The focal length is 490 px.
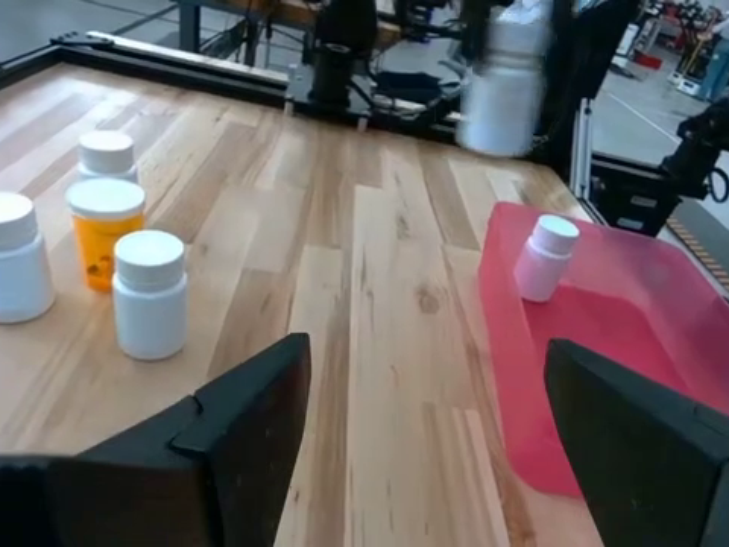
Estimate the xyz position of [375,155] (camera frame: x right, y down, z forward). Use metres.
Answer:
(0.016, -0.155, 0.650)

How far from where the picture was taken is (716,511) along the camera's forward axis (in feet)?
0.188

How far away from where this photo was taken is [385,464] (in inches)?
10.94

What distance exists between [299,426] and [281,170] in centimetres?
48.9

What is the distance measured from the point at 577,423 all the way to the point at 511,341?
0.238 meters

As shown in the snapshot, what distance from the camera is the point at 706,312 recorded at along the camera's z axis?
15.17 inches

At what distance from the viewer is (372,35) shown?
2.178 ft

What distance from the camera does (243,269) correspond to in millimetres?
398

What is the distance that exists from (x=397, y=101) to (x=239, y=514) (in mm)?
779

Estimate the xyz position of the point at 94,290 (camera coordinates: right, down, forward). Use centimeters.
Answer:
(-18.5, 1.2, 34.6)

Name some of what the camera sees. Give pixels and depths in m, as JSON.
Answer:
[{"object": "bottle", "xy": [500, 84], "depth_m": 0.277}, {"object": "basket", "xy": [615, 335], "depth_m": 0.427}]

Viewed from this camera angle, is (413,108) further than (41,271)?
Yes

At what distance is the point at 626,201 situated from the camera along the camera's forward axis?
800mm

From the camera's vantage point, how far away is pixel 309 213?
49.3 centimetres

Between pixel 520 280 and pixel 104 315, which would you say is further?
pixel 520 280

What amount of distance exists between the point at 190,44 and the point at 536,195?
1.409m

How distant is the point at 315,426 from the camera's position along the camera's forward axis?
0.290 metres

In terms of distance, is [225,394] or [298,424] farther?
[298,424]
